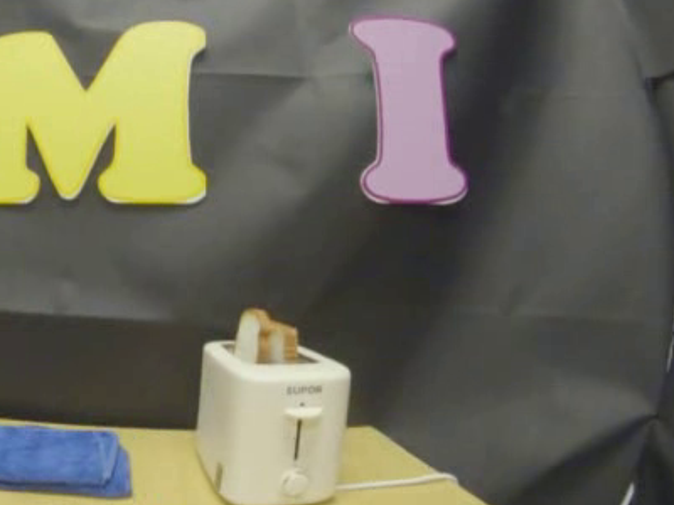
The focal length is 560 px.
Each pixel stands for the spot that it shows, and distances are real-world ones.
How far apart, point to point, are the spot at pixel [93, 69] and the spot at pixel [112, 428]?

roughly 60.2 cm

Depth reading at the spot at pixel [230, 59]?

roughly 73.3 cm

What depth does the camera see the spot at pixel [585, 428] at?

roughly 72.8 cm

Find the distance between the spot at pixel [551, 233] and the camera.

roughly 73.8 cm

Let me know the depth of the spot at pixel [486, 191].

roughly 73.7 cm

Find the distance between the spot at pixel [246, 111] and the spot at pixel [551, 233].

roughly 45.3 cm

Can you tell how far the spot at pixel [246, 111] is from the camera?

roughly 73.0 cm

